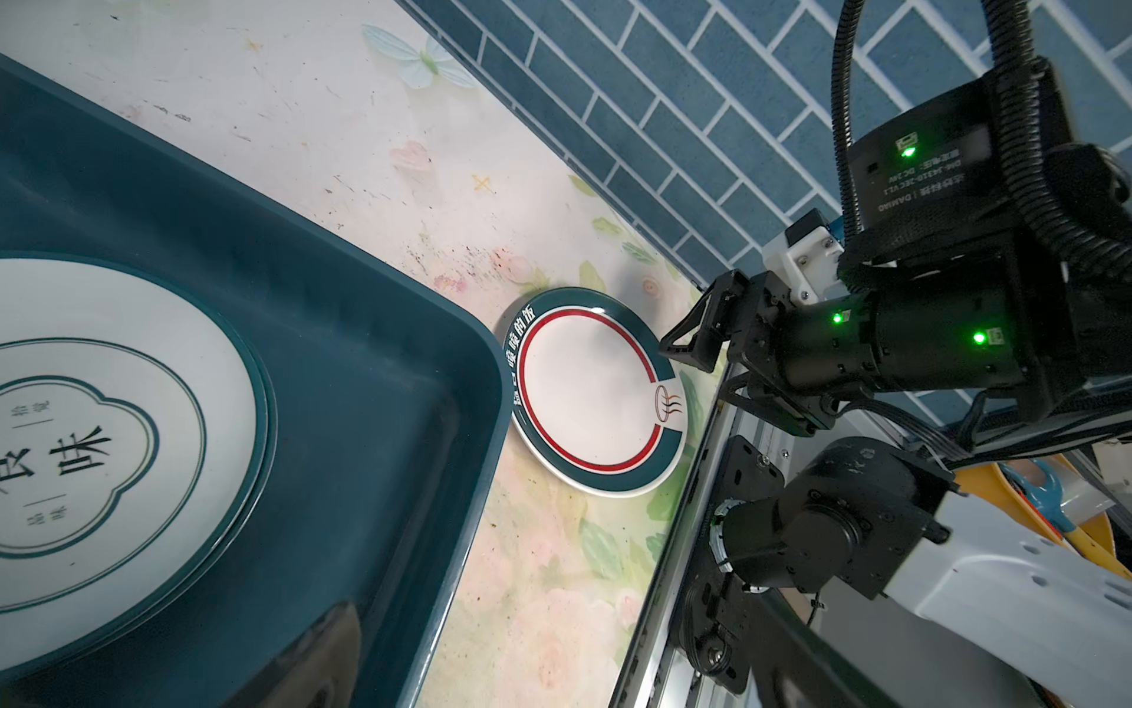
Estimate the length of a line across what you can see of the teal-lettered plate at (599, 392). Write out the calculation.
Actual size ≈ 18.3 cm
Opposite edges: (538, 294), (646, 491)
Size in the image = √((646 − 538)² + (491 − 294)²) = 225 px
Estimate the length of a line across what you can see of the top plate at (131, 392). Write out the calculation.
Actual size ≈ 16.1 cm
Opposite edges: (133, 274), (133, 619)
Size in the image = 619 − 274 = 345 px
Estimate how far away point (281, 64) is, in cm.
34.4
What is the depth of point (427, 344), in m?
0.260
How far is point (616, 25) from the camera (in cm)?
41.6
